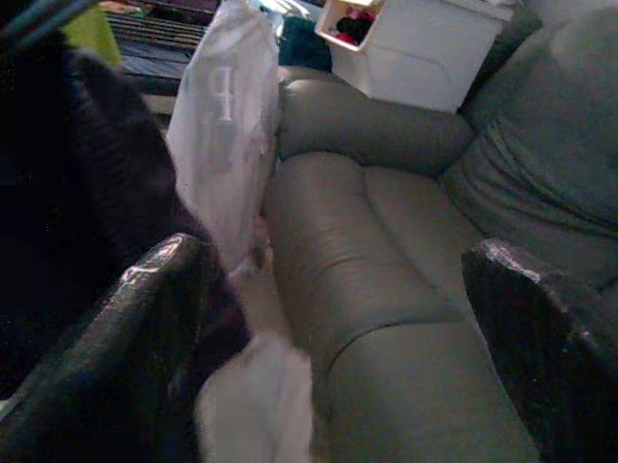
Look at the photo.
Input: Is the point at (325,215) at a shallower depth than the point at (519,260)? Return a boolean.
Output: False
Input: So how far away from us is the point at (358,136) in this picture in mm?
Output: 977 mm
Input: How far is the point at (111,310) from me, looking through this camera in mm?
Output: 64 mm
Input: Give me the depth of the point at (513,200). I need it in mm.
Output: 882 mm
